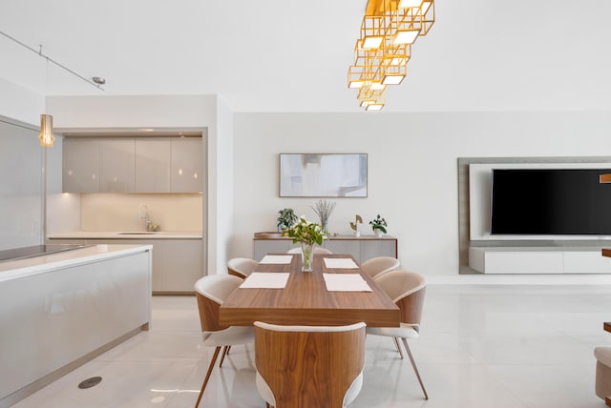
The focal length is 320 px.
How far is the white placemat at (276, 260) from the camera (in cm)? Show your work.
Endpoints: (261, 259), (291, 259)
Physical span ≈ 29.3 cm
Span in the image = 291 − 261 = 30 px
Distance = focal length × physical span ÷ span in the image = 320 × 29.3 ÷ 30 = 312.5 cm
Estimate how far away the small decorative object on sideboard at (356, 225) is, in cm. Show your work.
Endpoints: (359, 214), (353, 235)
Physical span ≈ 33.5 cm
Span in the image = √((359 − 353)² + (235 − 214)²) = 22 px
Distance = focal length × physical span ÷ span in the image = 320 × 33.5 ÷ 22 = 487.3 cm
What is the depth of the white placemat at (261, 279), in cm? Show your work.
Endpoints: (244, 280), (287, 281)
Physical span ≈ 29.6 cm
Span in the image = √((287 − 244)² + (281 − 280)²) = 43 px
Distance = focal length × physical span ÷ span in the image = 320 × 29.6 ÷ 43 = 220.3 cm
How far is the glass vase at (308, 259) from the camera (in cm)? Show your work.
Endpoints: (307, 243), (307, 271)
Physical span ≈ 21.8 cm
Span in the image = 271 − 243 = 28 px
Distance = focal length × physical span ÷ span in the image = 320 × 21.8 ÷ 28 = 249.1 cm
